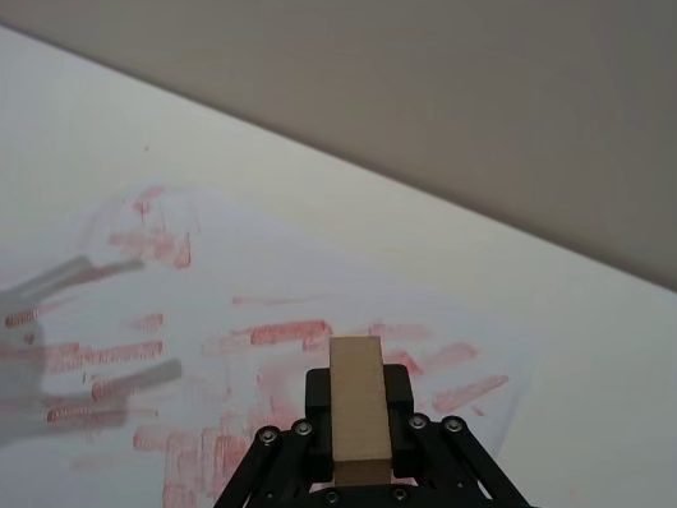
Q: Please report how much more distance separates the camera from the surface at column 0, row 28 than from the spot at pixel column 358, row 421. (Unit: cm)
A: 45.2 cm.
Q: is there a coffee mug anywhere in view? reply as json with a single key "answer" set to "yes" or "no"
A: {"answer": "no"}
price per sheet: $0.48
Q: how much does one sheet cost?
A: one sheet costs $0.48.
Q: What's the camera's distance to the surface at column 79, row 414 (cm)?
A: 22.2 cm.
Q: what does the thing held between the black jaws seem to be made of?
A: wood, by the look of it
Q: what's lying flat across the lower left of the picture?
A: white paper with red marks
